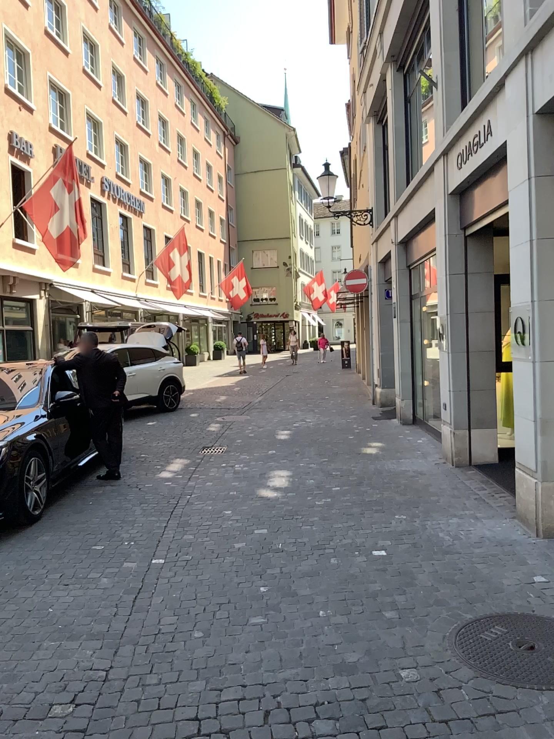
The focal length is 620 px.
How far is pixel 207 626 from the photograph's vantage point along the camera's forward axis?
3.45 meters

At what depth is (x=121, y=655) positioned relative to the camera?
319 cm

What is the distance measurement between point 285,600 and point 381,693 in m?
1.08

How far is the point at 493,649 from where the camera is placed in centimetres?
302

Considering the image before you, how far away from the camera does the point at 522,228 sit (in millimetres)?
4613

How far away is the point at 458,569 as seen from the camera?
13.3 feet

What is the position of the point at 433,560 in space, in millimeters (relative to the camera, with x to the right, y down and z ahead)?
(1057, 1317, 4219)

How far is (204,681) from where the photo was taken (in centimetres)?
291

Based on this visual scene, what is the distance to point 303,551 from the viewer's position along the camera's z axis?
179 inches

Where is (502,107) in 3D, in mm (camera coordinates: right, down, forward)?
(1810, -2105, 4988)

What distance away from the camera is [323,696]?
2736 mm

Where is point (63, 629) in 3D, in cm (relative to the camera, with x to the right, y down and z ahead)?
(-122, 148, 349)

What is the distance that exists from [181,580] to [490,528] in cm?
239

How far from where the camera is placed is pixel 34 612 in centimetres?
373
